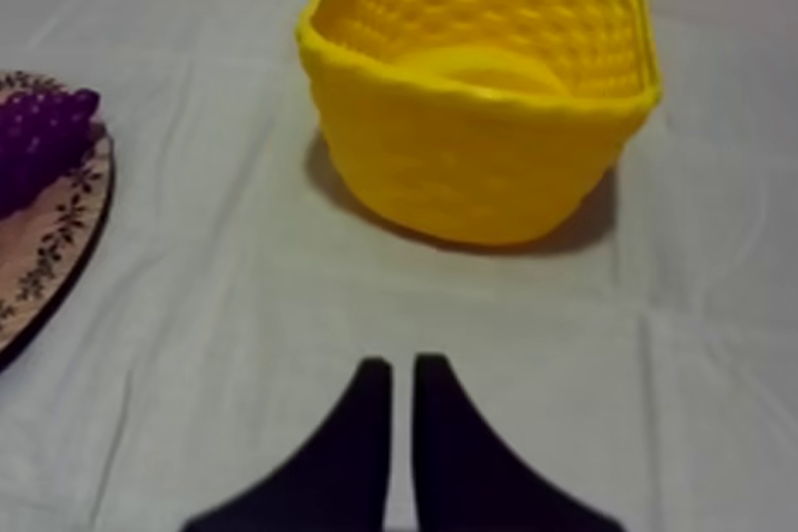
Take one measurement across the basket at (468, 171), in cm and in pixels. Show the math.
Real size ≈ 16.9 cm
Edges: (310, 89), (661, 89)
Size in the image = 661 − 310 = 351 px
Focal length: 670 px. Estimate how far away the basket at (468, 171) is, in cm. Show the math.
Distance = focal length × real size ÷ size in the image = 670 × 16.9 ÷ 351 = 32.3 cm
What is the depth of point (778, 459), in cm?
29.1
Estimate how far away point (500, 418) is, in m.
0.296
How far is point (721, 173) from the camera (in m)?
0.437
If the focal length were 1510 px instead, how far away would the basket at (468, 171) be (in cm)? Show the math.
Distance = focal length × real size ÷ size in the image = 1510 × 16.9 ÷ 351 = 72.7 cm
